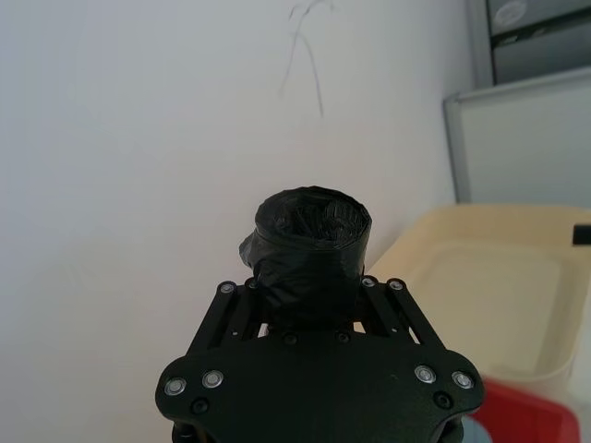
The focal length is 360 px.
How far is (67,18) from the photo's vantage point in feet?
0.883

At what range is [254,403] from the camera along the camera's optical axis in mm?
99

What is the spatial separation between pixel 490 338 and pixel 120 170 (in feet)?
1.577

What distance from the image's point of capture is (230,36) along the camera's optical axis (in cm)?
38.5

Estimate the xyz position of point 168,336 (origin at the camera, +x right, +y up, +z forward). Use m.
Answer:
(-0.119, -0.108, 0.344)

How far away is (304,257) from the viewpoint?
0.426 ft

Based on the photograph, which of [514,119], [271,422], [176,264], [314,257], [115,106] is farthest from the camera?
[514,119]

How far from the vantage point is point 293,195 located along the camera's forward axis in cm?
15.3

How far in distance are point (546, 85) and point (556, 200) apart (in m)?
0.251

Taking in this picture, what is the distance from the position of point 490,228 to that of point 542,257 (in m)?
0.090

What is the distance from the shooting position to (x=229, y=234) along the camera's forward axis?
39.8 cm

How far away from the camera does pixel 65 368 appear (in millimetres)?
276

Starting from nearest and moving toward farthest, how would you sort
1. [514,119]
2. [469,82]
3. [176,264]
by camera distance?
[176,264], [514,119], [469,82]

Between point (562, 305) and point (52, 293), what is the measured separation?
0.586 m

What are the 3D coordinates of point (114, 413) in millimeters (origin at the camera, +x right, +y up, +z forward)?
(-153, -162, 304)

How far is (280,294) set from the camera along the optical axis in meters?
0.140

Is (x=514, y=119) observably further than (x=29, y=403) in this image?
Yes

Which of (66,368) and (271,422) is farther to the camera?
(66,368)

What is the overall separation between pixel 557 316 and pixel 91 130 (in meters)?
0.572

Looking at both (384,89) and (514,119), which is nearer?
(384,89)

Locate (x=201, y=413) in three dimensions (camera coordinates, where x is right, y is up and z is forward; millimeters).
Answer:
(-25, -52, 98)

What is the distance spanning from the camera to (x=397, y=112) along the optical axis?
0.691 meters

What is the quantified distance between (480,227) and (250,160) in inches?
17.81
